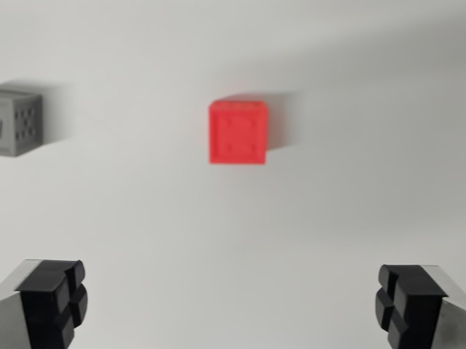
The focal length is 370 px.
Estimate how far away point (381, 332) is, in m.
0.457
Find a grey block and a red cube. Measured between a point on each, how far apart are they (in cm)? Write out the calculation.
Grey block: pixel (22, 131), depth ≈ 35.5 cm
Red cube: pixel (238, 123), depth ≈ 33.9 cm
Gap in the image plane ≈ 20.7 cm
Depth gap = 35.5 − 33.9 = 1.6 cm
Total distance = √(gap in the image plane² + depth gap²) = √(20.7² + 1.6²) = 20.8 cm
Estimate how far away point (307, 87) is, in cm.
37.7
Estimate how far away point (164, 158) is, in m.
0.399
